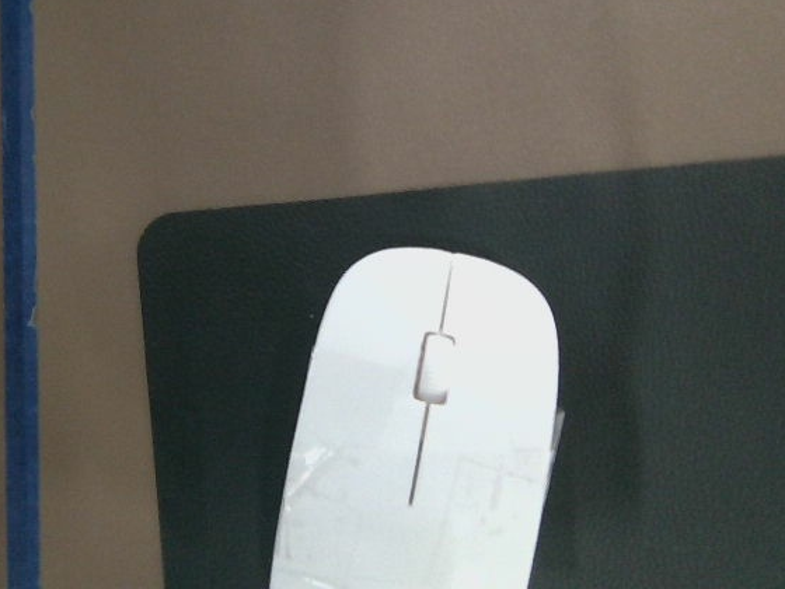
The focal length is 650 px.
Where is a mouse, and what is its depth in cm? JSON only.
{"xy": [422, 455], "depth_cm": 14.4}
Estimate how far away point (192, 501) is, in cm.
17.6
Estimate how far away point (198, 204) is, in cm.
17.6
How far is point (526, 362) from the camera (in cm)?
14.7
